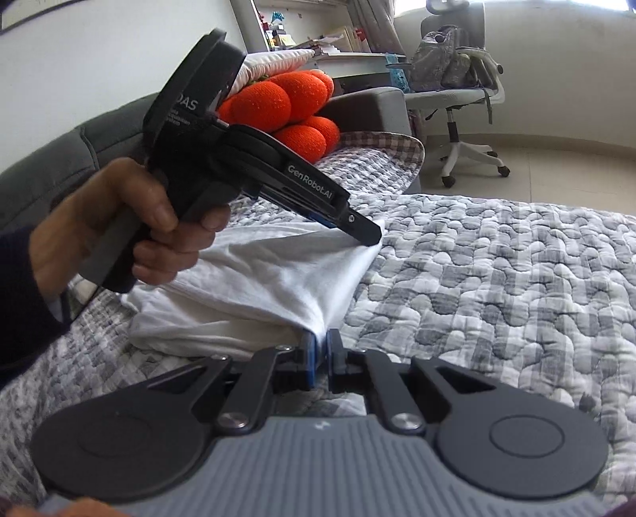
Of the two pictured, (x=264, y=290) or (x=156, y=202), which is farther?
(x=264, y=290)

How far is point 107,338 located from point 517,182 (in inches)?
61.37

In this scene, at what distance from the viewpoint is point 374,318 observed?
0.177 metres

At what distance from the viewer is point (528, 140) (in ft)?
4.961

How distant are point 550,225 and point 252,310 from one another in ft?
0.783

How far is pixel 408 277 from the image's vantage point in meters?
0.200

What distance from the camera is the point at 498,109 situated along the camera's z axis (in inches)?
60.79

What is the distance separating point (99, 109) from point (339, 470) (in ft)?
4.080

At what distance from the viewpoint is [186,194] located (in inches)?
6.84

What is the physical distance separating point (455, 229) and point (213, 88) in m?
0.213

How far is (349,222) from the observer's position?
20.1 cm

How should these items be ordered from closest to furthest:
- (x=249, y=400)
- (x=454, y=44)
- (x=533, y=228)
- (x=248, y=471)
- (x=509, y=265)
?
(x=248, y=471), (x=249, y=400), (x=509, y=265), (x=533, y=228), (x=454, y=44)

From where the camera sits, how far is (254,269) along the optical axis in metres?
0.204

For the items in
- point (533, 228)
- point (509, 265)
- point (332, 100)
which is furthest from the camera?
point (332, 100)

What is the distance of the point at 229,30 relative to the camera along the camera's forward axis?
42.53 inches

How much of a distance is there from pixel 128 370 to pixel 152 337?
0.124ft

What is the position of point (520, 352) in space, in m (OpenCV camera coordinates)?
(0.100, 0.044, 0.117)

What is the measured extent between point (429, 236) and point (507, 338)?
12.3 cm

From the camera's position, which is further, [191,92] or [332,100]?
[332,100]

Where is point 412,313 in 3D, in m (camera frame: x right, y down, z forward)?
(0.056, 0.030, 0.170)

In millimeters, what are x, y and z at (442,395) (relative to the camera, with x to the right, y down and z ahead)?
(30, 32, 63)

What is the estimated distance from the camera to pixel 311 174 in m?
0.165
